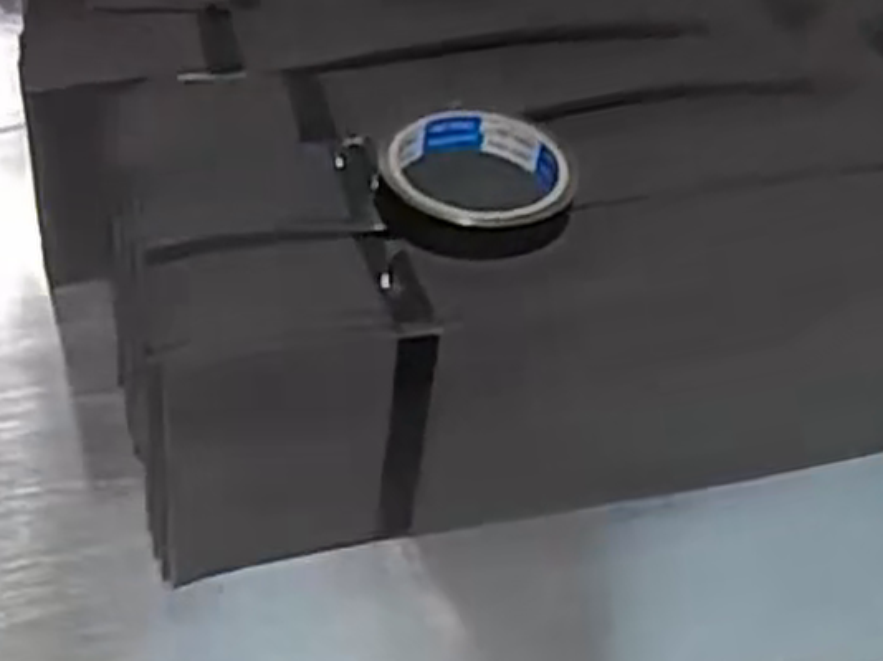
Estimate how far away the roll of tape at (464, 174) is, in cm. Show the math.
Opposite edges: (377, 183), (576, 183)
Real size ≈ 9.2 cm
Apparent size = 576 - 377 = 199 px
Focal length ≈ 1250 px
Distance = focal length * real size / apparent size = 1250 * 9.2 / 199 = 57.8 cm
